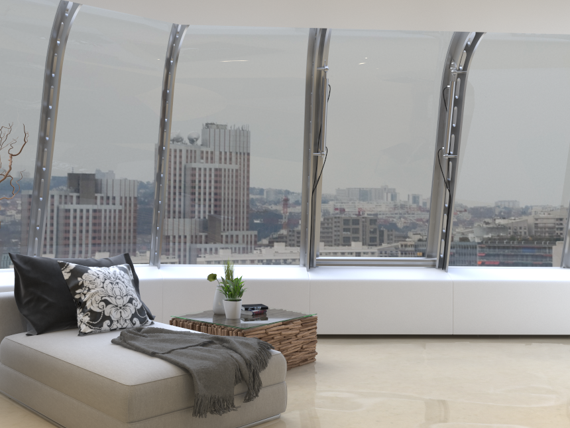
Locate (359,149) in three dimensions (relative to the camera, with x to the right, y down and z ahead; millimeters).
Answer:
(818, -706, 6433)

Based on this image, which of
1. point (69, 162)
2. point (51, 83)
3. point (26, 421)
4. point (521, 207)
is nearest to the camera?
point (26, 421)

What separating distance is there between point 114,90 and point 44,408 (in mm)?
3298

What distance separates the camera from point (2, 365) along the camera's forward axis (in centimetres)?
415

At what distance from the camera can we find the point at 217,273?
6341 millimetres

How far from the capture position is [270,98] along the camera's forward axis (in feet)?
20.5

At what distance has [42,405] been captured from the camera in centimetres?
366

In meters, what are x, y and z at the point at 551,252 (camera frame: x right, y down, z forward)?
(3.10, 0.45, 6.87)

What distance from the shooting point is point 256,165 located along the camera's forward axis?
6.43 meters

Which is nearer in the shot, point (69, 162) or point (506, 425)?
point (506, 425)

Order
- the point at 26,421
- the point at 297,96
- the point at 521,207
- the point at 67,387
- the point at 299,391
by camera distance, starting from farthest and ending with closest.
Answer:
1. the point at 521,207
2. the point at 297,96
3. the point at 299,391
4. the point at 26,421
5. the point at 67,387

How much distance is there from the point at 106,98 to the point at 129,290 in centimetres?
233

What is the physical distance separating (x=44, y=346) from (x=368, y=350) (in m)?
3.11

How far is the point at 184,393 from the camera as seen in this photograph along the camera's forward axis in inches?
127

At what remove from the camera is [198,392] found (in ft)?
10.4

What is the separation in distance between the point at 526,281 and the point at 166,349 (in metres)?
4.37

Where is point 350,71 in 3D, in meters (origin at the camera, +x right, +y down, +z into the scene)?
(0.70, -1.51, 6.17)

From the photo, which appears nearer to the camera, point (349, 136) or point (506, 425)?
point (506, 425)

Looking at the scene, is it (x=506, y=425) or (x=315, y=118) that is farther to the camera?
(x=315, y=118)

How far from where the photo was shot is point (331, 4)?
4.43 meters

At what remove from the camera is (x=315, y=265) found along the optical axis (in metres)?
6.59

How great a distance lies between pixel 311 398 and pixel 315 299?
6.89 ft

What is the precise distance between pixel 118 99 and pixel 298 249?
8.35ft
